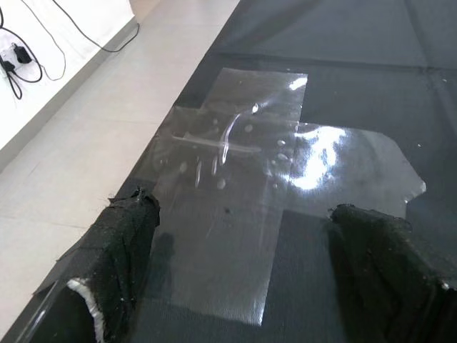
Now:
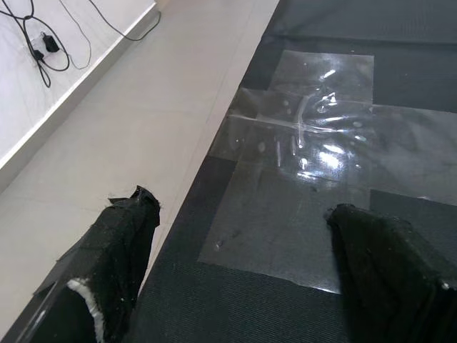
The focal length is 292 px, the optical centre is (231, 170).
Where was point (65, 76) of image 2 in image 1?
[38, 88]
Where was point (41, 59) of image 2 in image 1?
[11, 70]
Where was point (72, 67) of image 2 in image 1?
[45, 78]
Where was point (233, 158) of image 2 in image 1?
[153, 179]
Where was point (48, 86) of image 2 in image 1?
[20, 97]
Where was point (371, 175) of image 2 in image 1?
[285, 195]
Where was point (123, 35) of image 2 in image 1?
[100, 47]
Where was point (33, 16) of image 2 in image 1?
[3, 27]
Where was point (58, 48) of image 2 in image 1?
[30, 60]
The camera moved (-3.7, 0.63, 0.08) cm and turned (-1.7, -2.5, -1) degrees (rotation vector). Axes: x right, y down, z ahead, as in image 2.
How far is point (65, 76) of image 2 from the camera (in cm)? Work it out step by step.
Match in image 1: (38, 88)
Lens distortion: small
With the camera's turn undone = (38, 88) rotated by (1.7, 2.5, 1) degrees = (56, 78)
Parallax in x = 56 - 65 = -9 px, too small to triangulate
Estimated depth ≈ 110.3 cm
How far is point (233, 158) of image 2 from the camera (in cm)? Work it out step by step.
Match in image 1: (153, 179)
Lens distortion: small
With the camera's turn undone = (153, 179) rotated by (1.7, 2.5, 1) degrees = (166, 169)
Parallax in x = 166 - 233 = -67 px
Pixels from centre = 166 - 231 = -65 px
Depth = (focal length × move right - pixels from centre × move ahead) / parallax = (292 × (-3.7) - (-65) × 0.08) / (-67) = (-1080.4 - (-5.2)) / (-67) = -1075.2 / (-67) = 16.0 cm
